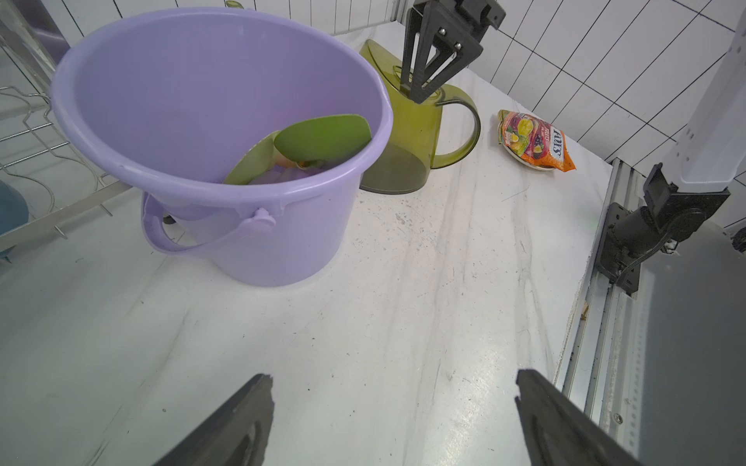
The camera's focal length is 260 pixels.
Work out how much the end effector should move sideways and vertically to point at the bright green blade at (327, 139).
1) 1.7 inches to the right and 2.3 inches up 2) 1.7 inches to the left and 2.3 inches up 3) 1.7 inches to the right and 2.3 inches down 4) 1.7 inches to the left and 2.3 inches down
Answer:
2
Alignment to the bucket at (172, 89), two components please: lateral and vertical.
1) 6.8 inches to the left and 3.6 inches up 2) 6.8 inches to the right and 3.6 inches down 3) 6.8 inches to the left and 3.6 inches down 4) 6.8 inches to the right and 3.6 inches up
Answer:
1
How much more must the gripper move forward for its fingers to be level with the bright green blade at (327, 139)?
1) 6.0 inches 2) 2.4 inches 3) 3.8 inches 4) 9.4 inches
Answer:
1
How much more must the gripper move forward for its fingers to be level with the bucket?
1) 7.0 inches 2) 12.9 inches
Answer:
1
